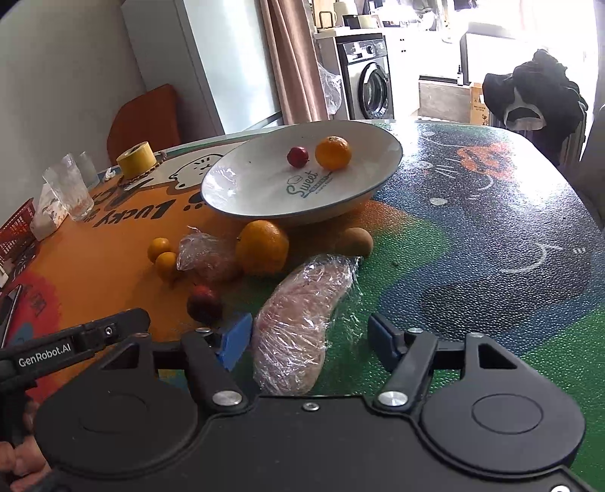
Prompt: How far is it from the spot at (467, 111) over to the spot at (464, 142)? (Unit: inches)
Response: 93.0 in.

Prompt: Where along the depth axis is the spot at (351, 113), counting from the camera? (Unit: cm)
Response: 152.1 cm.

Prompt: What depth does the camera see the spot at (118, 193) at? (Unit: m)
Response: 0.444 m.

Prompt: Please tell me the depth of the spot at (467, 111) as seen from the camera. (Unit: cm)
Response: 202.5 cm.

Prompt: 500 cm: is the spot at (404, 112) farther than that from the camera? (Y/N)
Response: N.

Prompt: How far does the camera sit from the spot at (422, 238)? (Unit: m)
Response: 0.208 m.

